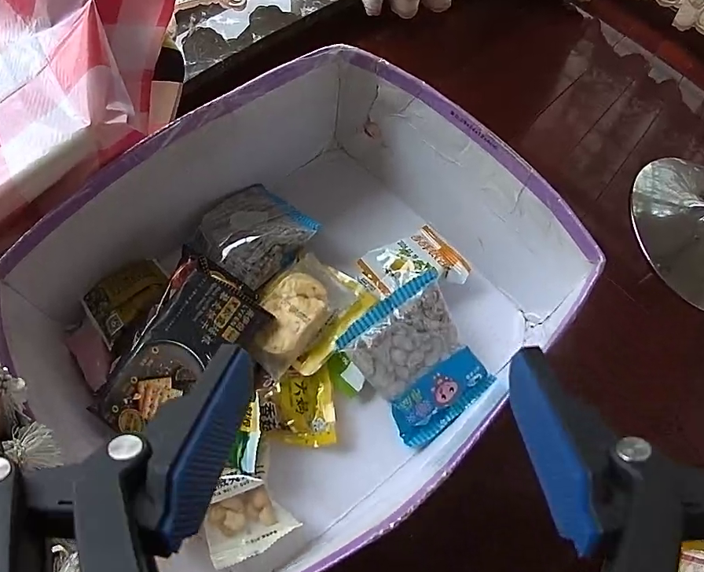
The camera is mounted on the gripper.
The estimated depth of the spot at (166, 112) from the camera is 576mm.
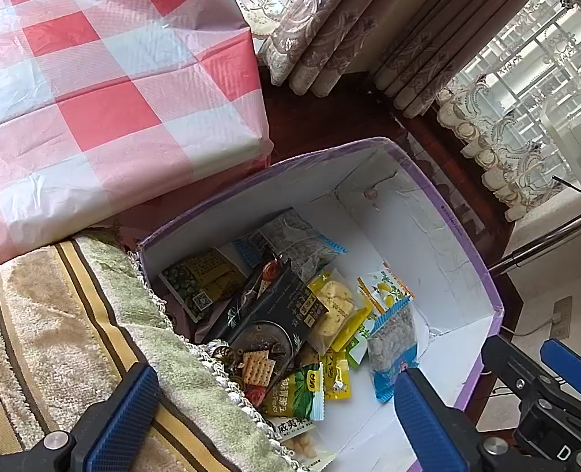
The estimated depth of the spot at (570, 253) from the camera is 1193mm.
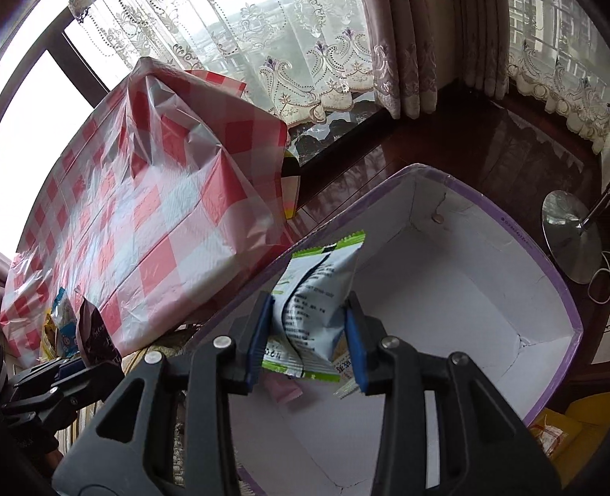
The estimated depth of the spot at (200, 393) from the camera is 54mm.
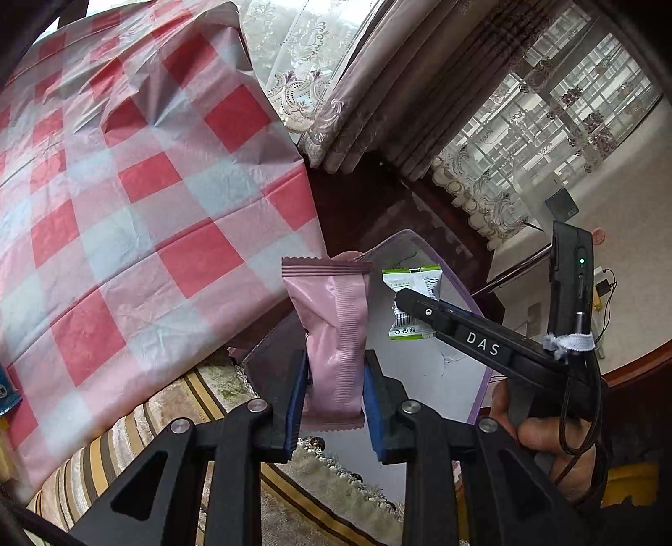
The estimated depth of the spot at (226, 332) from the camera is 172mm.
